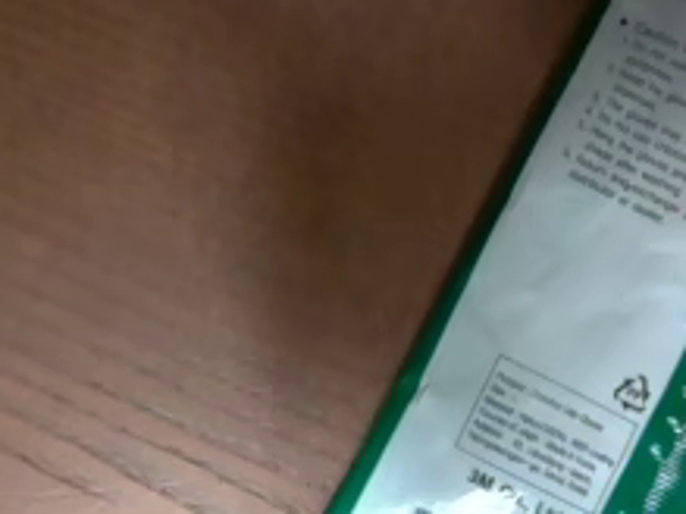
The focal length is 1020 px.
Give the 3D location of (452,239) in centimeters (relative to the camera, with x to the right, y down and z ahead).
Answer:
(2.5, -0.4, 23.3)

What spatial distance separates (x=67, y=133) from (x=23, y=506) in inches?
3.36

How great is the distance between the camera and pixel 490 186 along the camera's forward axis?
234mm

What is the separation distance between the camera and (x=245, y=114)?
0.236 m

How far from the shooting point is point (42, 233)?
234mm

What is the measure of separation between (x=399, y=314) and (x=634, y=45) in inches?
3.11

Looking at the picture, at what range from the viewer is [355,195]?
0.768ft

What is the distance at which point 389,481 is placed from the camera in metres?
0.221

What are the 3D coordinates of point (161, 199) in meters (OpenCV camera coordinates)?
(-0.041, -0.013, 0.234)

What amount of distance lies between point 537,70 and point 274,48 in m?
0.060

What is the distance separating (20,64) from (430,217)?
100mm

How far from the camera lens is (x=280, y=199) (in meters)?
0.234

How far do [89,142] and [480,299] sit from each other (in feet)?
0.313

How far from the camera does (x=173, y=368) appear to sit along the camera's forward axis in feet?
0.761

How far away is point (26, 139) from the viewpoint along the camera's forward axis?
236mm

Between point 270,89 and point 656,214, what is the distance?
0.091 meters

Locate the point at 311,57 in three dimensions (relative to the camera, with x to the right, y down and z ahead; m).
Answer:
(-0.007, -0.045, 0.236)

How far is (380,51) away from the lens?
0.236 meters
